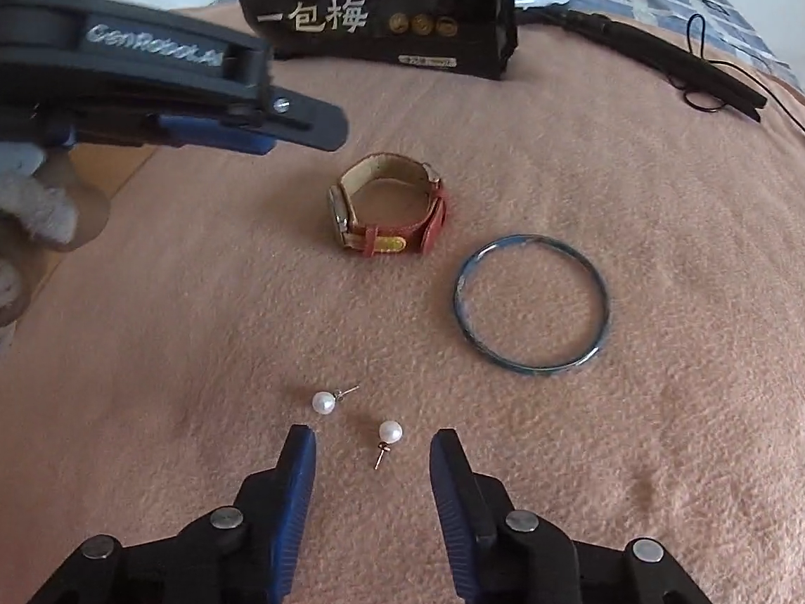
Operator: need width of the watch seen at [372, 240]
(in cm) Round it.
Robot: 5 centimeters.
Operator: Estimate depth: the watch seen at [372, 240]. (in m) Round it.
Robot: 0.19 meters.
